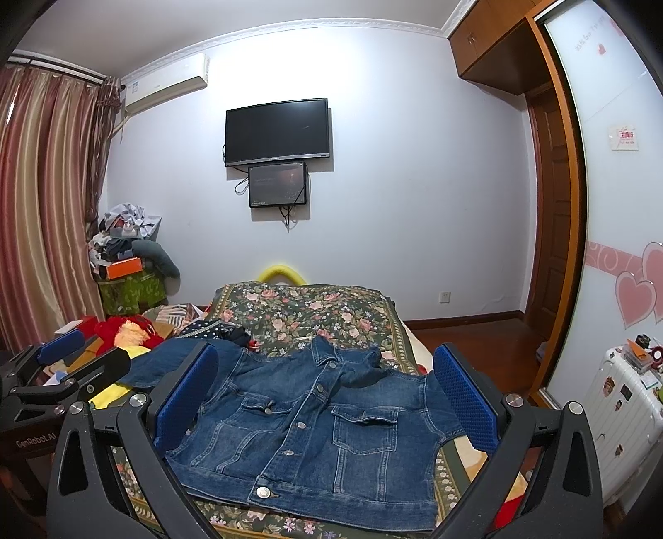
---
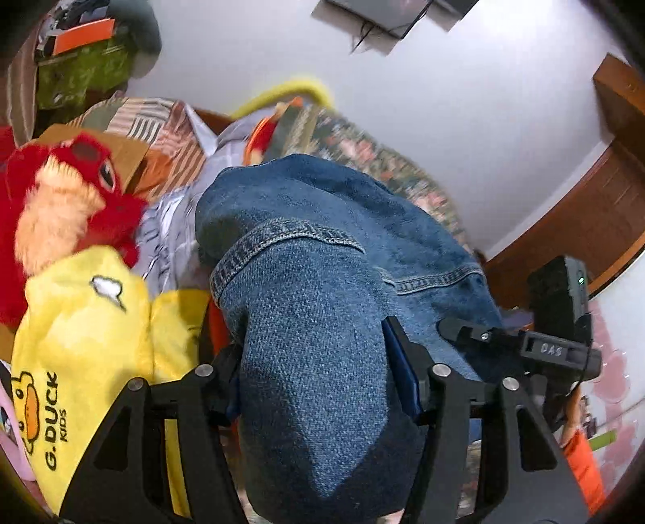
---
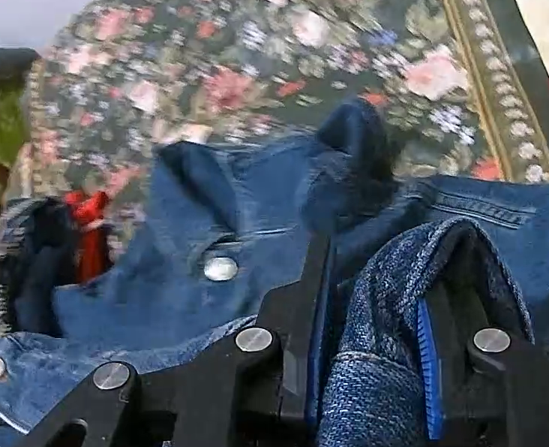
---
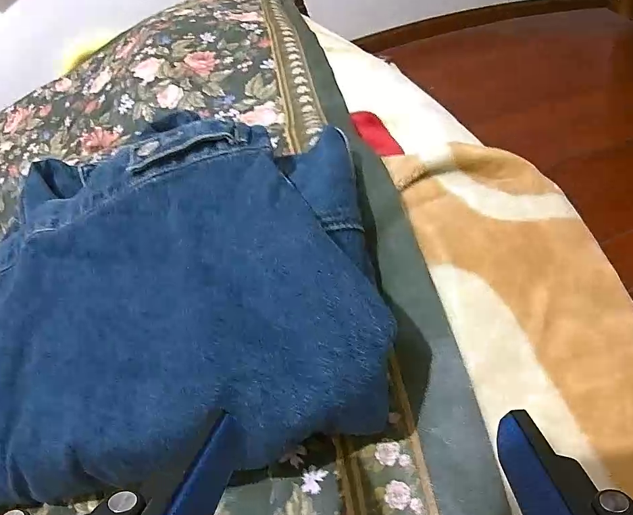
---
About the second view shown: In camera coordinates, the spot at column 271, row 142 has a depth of 37.9 centimeters.
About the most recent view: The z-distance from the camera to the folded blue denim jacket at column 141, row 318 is 18.9 centimeters.
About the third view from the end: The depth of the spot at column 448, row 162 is 135.2 centimeters.
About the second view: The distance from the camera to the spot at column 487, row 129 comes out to 111.7 centimeters.
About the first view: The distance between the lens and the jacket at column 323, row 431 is 39.4 centimeters.
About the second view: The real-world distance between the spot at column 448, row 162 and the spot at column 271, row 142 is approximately 138.4 centimeters.
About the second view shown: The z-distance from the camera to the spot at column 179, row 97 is 95.0 centimeters.
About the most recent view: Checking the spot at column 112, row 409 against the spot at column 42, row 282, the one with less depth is the spot at column 112, row 409.
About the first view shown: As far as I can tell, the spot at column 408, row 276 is 180.8 centimeters from the camera.
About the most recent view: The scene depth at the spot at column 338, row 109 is 39.1 centimeters.
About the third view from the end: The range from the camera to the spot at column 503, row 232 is 186.3 centimeters.
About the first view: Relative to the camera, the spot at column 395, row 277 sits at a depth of 181.4 centimeters.
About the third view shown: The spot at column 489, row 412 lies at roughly 6.3 centimeters from the camera.
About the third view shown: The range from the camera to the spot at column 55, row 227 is 47.7 centimeters.
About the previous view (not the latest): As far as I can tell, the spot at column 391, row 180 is 28.8 centimeters from the camera.
